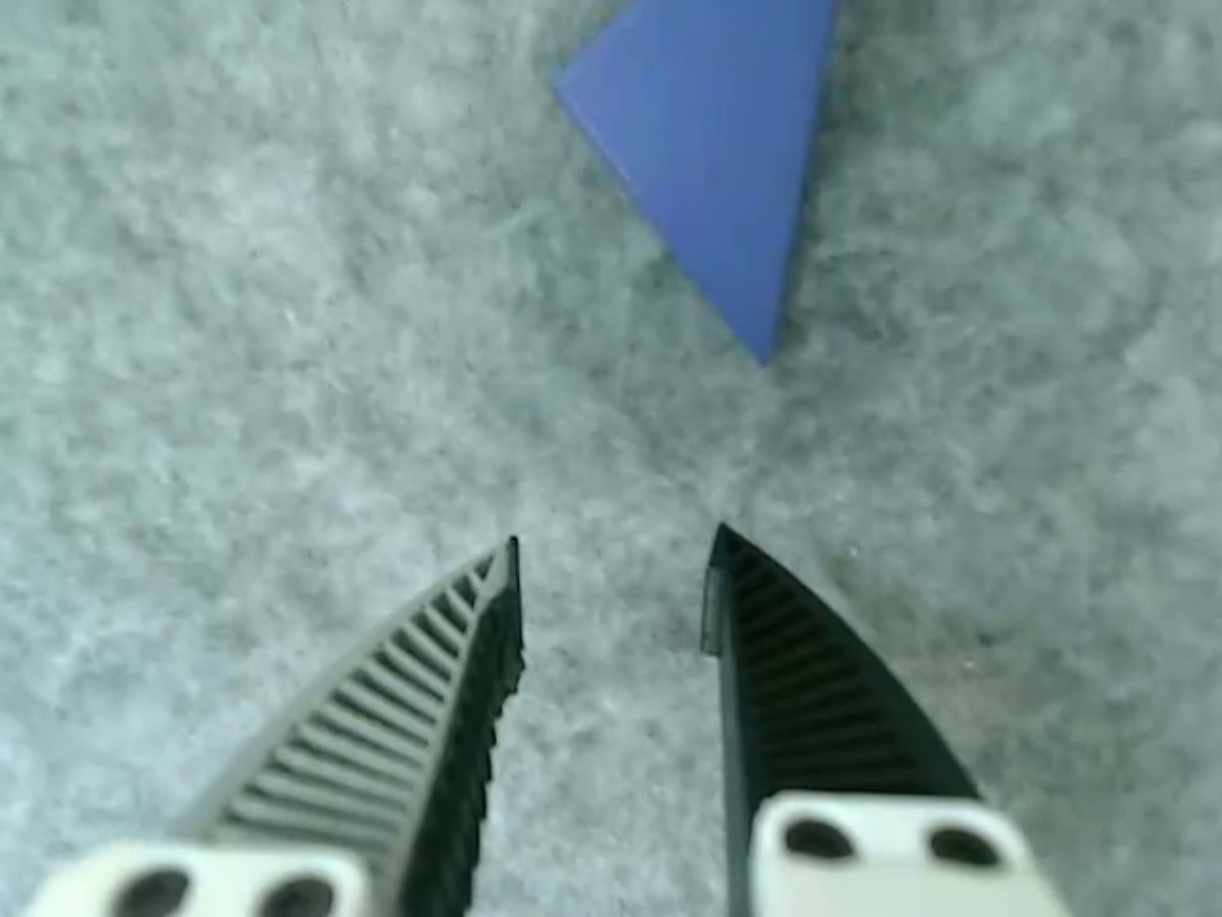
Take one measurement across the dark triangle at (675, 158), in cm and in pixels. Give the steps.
True size ≈ 2.8 cm
Edges: (596, 145), (806, 181)
Apparent size = sqrt((806 - 596)^2 + (181 - 145)^2) = 213 px
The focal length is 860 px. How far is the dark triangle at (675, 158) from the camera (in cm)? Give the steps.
Distance from the camera = focal length * true size / apparent size = 860 * 2.8 / 213 = 11.3 cm
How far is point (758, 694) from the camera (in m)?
0.096
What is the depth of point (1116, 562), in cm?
14.1
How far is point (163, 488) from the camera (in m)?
0.136
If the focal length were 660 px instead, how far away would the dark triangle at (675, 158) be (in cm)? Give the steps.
Distance from the camera = focal length * true size / apparent size = 660 * 2.8 / 213 = 8.7 cm
